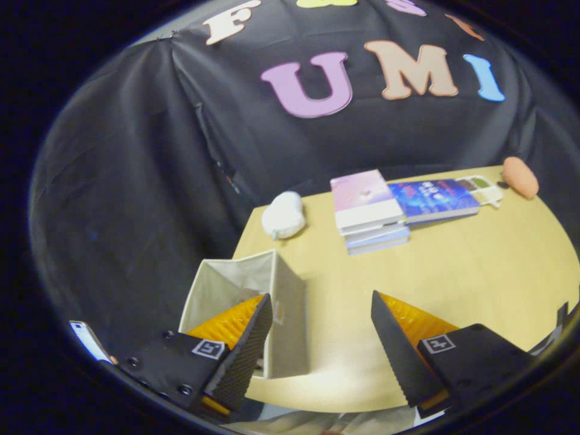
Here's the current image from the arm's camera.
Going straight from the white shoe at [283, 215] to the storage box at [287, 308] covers 352mm.
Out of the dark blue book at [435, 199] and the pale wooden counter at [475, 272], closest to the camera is the pale wooden counter.
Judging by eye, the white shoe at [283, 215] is 612mm from the camera.
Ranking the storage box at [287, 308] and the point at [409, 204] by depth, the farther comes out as the point at [409, 204].
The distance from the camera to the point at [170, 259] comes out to 575mm.
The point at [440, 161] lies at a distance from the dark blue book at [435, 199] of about 382mm.
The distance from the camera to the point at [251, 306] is 121mm.
